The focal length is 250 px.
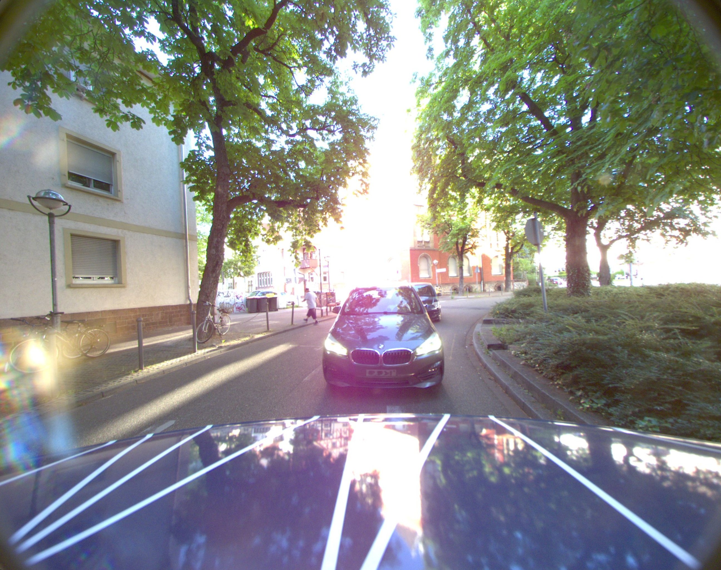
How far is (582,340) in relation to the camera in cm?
305

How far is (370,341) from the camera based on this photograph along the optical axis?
355 cm

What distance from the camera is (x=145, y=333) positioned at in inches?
372

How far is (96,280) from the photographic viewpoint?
8.34 metres

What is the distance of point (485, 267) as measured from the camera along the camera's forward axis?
3128cm

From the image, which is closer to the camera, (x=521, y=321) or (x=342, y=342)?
(x=342, y=342)

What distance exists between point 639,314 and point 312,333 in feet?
28.0

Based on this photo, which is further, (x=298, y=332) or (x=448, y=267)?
(x=448, y=267)

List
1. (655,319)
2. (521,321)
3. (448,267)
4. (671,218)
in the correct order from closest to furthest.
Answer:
(655,319)
(521,321)
(671,218)
(448,267)

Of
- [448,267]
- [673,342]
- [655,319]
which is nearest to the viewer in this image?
[673,342]

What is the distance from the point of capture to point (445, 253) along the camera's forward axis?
29.4 metres

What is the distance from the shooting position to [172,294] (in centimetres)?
1043

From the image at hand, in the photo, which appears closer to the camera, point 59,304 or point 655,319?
point 655,319

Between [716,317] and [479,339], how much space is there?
391 cm

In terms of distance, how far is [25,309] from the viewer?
22.2 feet

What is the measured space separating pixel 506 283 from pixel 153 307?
30.7m

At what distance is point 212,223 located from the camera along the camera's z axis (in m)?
7.84

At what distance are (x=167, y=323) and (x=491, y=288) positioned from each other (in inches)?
1262

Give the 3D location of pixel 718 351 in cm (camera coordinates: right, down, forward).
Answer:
(374, 66, 266)

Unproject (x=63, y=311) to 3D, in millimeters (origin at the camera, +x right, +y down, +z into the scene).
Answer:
(-8797, 684, 7473)

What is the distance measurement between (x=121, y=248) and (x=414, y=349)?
428 inches

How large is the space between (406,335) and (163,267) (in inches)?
429

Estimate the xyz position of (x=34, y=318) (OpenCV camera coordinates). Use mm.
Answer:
(-8942, 849, 6925)
